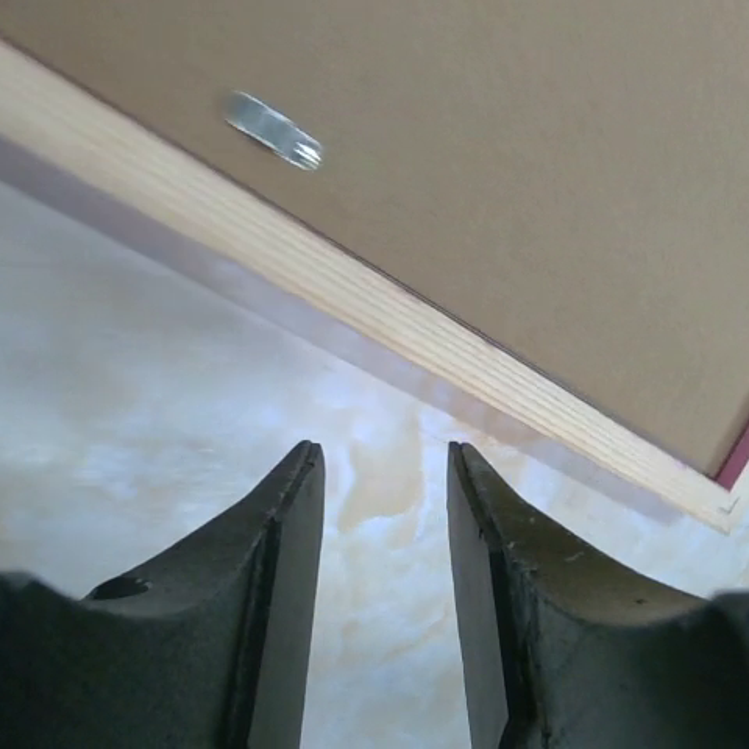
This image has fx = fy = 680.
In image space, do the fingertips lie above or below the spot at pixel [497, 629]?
above
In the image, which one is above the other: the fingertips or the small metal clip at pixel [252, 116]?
the small metal clip at pixel [252, 116]
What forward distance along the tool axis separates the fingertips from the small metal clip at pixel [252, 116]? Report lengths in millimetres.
~72 millimetres
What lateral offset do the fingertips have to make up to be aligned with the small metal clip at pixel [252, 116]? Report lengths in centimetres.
left 3.3 centimetres
